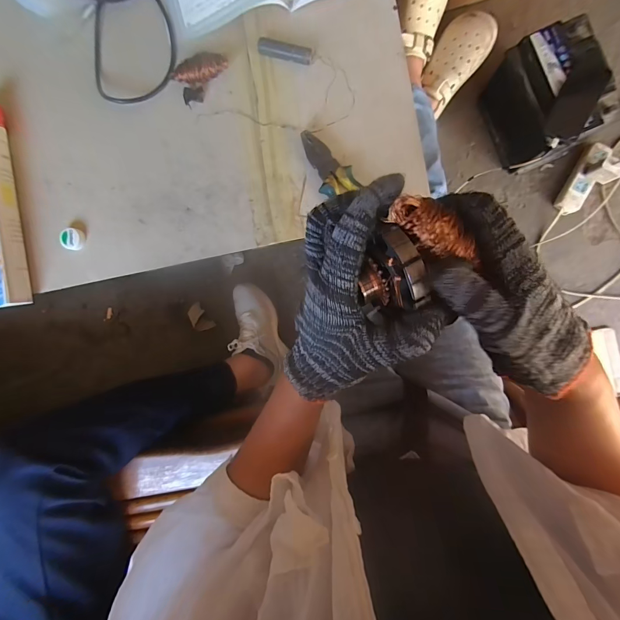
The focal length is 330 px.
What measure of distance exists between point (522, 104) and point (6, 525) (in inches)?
48.41

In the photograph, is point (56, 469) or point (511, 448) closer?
point (511, 448)

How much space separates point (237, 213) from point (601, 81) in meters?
0.758

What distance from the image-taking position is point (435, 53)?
713 mm

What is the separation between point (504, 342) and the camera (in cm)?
18.9

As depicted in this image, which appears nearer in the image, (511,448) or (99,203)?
(511,448)

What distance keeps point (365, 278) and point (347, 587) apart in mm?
175

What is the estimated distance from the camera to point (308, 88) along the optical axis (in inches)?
17.65

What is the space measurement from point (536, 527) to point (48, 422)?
621 millimetres

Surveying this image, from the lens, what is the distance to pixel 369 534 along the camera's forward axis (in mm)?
331

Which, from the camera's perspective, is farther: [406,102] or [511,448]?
[406,102]

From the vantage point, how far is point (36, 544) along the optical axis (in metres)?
0.518

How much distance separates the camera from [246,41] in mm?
458

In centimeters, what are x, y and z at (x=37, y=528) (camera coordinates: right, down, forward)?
(-42.9, 34.4, 51.4)

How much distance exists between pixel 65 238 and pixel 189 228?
0.183 meters

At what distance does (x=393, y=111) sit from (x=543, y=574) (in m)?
0.498

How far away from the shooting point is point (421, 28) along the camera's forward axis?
0.681m

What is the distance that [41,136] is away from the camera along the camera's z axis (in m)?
0.486

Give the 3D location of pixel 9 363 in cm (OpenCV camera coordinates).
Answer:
(-88.4, 15.7, 96.0)

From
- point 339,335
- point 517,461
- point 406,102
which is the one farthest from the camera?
point 406,102

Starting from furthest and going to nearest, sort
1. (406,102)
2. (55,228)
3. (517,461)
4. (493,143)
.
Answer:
(493,143), (55,228), (406,102), (517,461)

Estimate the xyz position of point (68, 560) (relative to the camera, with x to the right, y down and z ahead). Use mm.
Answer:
(-406, 421, 549)

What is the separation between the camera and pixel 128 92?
0.471 m
